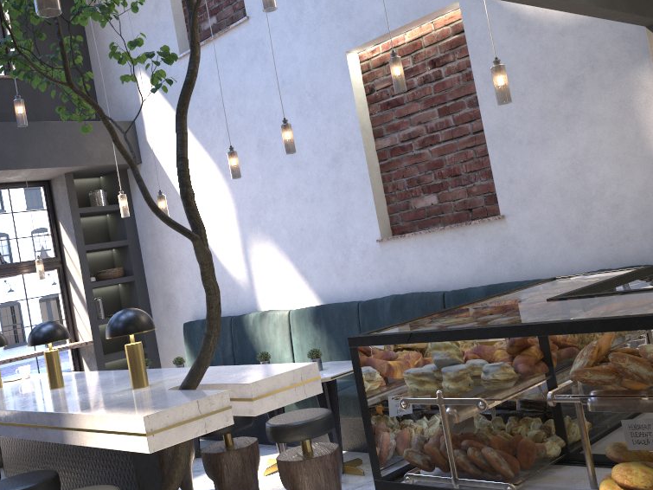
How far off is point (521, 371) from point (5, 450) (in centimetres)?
443

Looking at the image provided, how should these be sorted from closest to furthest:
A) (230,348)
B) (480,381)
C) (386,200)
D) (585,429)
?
(585,429) < (480,381) < (386,200) < (230,348)

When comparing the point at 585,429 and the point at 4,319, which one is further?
the point at 4,319

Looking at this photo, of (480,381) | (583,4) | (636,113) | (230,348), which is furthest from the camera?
(230,348)

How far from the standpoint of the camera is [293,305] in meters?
7.22

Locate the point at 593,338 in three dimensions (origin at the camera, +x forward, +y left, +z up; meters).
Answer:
(1.74, -0.59, -0.21)

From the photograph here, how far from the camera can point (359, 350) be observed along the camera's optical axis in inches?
88.3

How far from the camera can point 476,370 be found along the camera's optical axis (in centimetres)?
197

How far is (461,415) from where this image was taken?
2015 millimetres

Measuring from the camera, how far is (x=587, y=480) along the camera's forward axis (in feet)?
5.87

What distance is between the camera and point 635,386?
168 centimetres

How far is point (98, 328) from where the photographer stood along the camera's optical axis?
8.47 metres

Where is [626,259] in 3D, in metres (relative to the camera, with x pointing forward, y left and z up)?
(4.95, -1.90, -0.09)

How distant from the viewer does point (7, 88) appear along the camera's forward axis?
852 centimetres

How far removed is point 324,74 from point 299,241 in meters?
1.53

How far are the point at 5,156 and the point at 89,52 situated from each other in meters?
2.25

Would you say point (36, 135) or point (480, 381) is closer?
point (480, 381)

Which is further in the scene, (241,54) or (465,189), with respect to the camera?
(241,54)

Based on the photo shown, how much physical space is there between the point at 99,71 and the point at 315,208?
396 cm

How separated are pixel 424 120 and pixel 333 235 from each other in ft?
4.31

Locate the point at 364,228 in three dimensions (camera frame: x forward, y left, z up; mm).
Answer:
(6479, -319, 136)

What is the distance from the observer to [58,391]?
449cm

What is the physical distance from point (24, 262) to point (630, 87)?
21.1 ft
